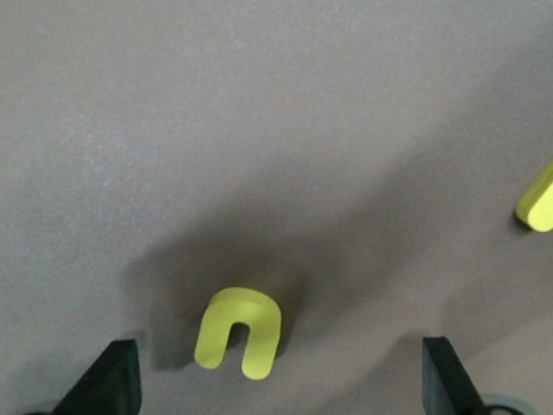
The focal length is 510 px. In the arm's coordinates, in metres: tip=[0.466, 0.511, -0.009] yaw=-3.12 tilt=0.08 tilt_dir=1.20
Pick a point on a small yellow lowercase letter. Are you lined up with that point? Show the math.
Small yellow lowercase letter: at (265, 337)
Spot straight below the gripper: (281, 348)
Offset right in the picture: about -0.003 m
Offset up in the picture: about 0.011 m
Picture right, in the arm's axes = (cos(yaw), sin(yaw)) = (cos(-3.12), sin(-3.12)) = (-1.000, -0.022)
Picture up, in the arm's axes = (-sin(yaw), cos(yaw)) = (0.022, -1.000)
Move = offset right * picture right + offset up * picture up = -0.003 * (-1.000, -0.022) + 0.011 * (0.022, -1.000) = (0.003, -0.011) m
New position = tip + move = (0.466, 0.511) + (0.003, -0.011) = (0.469, 0.500) m
Distance to move = sqrt(0.003^2 + (-0.011)^2) = 0.011 m
Lined up (within 0.02 m)? 0.011 < 0.02, so yes
